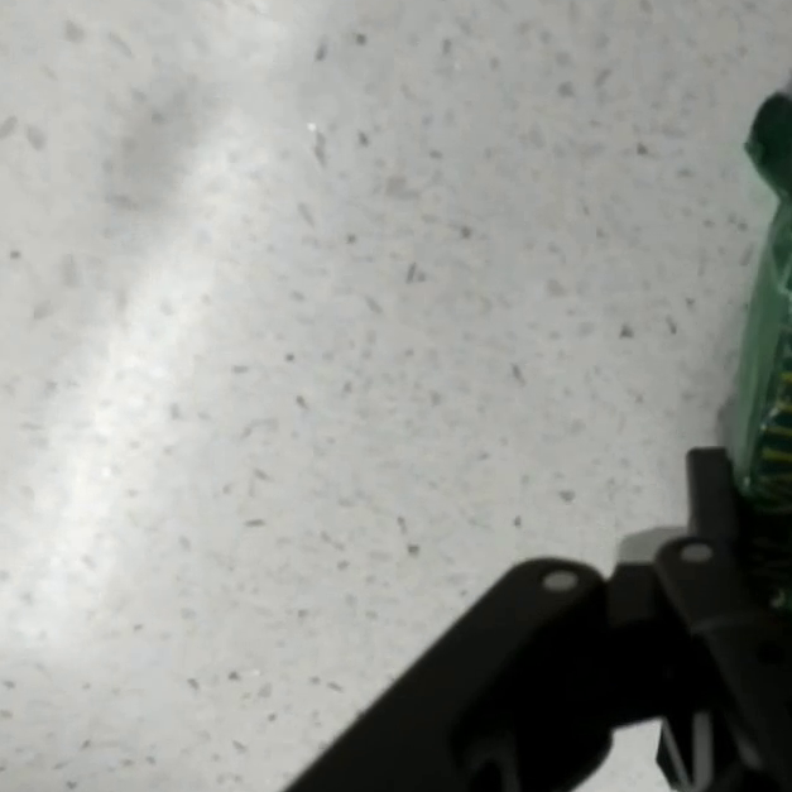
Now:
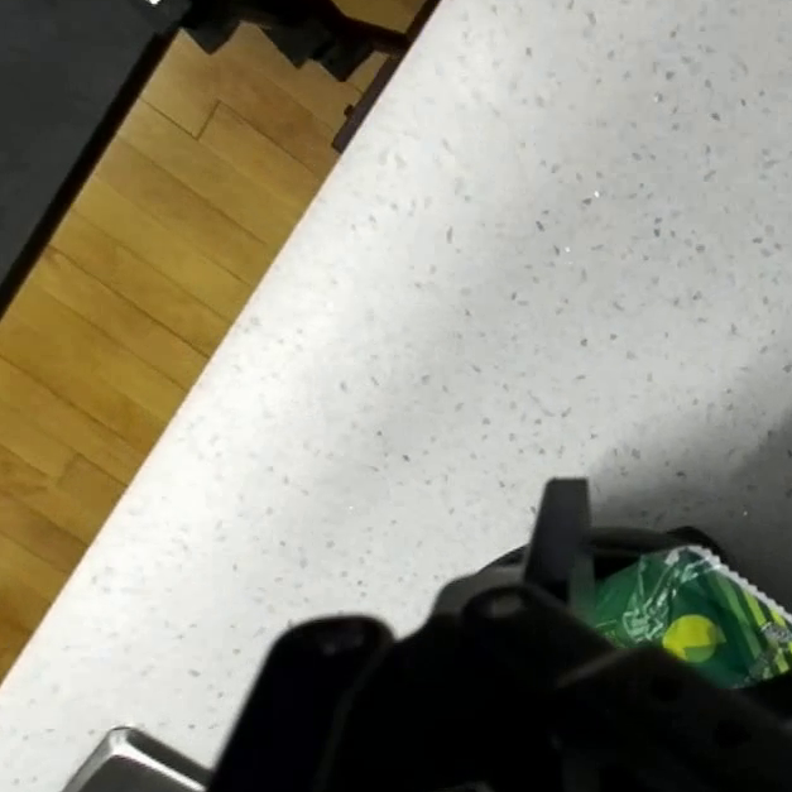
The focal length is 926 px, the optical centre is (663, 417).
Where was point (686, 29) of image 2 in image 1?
out of view
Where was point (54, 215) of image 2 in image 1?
out of view
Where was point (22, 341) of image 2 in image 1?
out of view
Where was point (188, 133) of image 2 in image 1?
out of view
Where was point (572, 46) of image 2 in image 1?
out of view
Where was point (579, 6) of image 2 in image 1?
out of view
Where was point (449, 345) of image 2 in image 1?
out of view
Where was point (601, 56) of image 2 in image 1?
out of view
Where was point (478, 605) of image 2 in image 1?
on the gripper
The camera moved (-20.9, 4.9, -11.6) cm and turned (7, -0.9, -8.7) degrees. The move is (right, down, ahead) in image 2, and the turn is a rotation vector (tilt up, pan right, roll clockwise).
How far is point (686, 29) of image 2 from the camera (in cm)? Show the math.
Match in image 1: out of view, so can't triangulate
Depth ≈ 26.9 cm
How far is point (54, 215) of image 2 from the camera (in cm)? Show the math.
Match in image 1: out of view, so can't triangulate
Depth ≈ 37.3 cm
